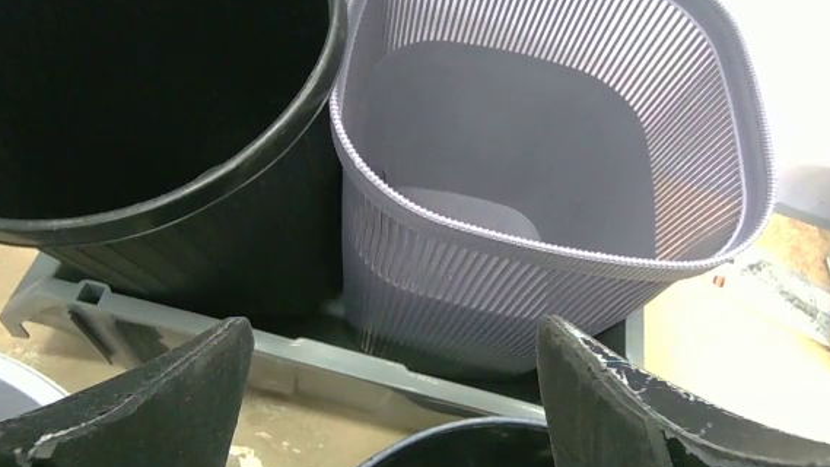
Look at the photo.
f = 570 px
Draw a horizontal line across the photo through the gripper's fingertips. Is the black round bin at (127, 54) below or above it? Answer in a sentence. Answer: In the photo, the black round bin at (127, 54) is above the gripper's fingertips.
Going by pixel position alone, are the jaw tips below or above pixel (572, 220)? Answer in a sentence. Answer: In the picture, the jaw tips are below pixel (572, 220).
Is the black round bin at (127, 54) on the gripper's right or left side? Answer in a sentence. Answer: Aligning the TCP with the black round bin at (127, 54) requires a shift to the left.
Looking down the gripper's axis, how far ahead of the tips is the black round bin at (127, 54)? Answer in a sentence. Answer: The axial distance from the jaws to the black round bin at (127, 54) is 28.4 centimetres.
